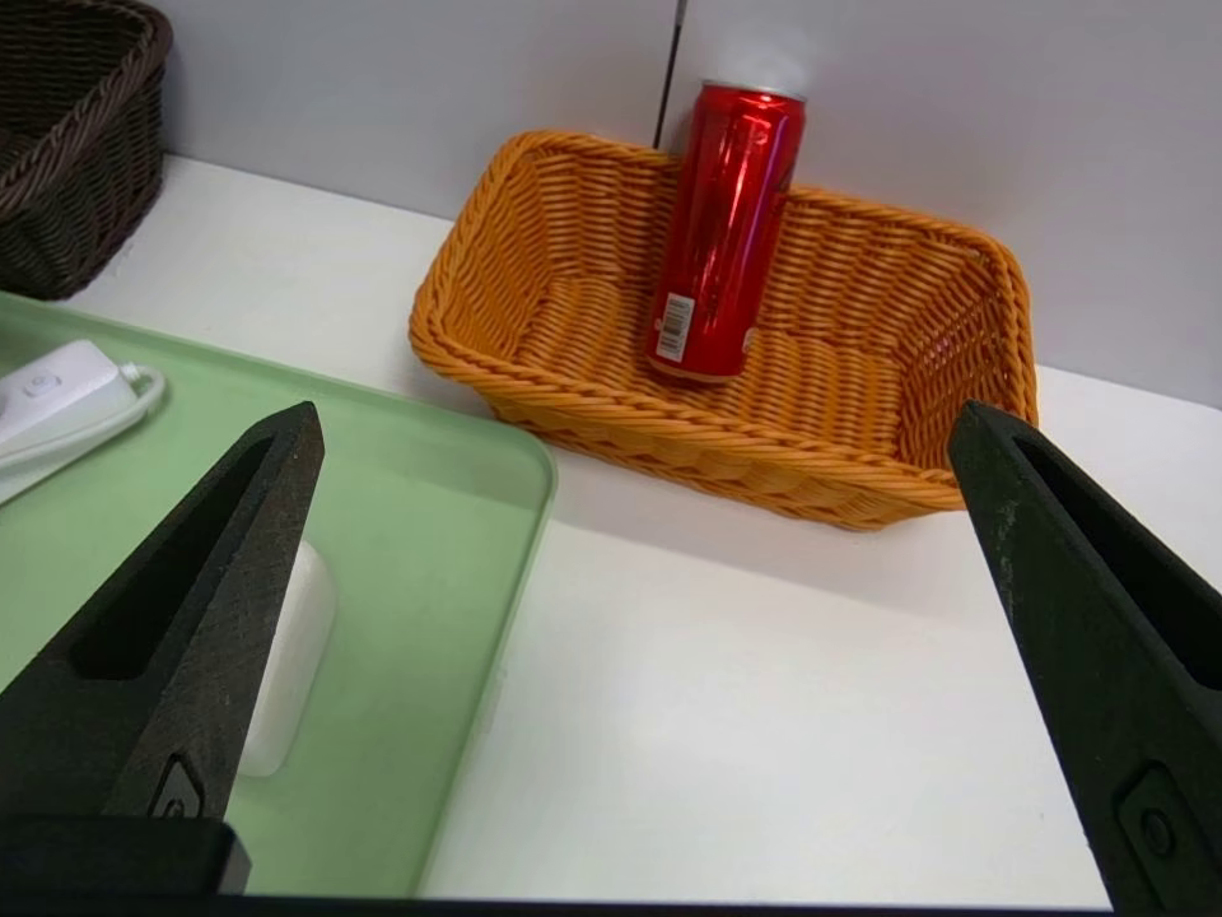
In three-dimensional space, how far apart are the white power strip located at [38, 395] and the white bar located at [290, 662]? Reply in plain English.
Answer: Roughly 7.9 inches in a straight line.
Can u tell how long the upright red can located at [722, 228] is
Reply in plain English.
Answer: Estimated 5.8 inches.
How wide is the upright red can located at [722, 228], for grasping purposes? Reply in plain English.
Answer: I'd say 2.2 inches.
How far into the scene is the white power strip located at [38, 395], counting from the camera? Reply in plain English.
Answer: It's 16.2 inches away.
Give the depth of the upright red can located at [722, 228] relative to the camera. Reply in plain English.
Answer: 16.5 inches.
